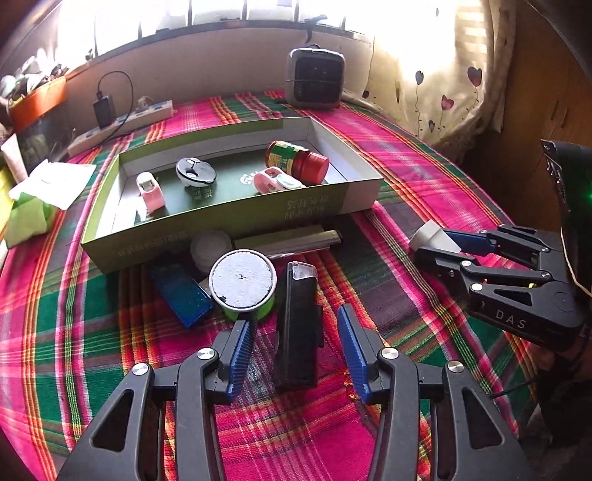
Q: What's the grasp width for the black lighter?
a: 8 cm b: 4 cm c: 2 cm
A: c
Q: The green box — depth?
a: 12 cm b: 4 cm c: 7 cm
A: a
